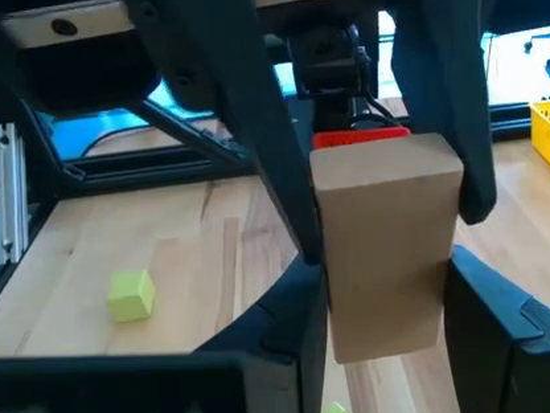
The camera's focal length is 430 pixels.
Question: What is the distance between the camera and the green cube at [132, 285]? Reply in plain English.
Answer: Seen from the camera, the green cube at [132, 285] lies at a depth of 36.8 cm.

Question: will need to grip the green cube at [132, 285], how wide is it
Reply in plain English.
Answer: A grasp on the green cube at [132, 285] requires a jaw opening of about 3.7 cm.

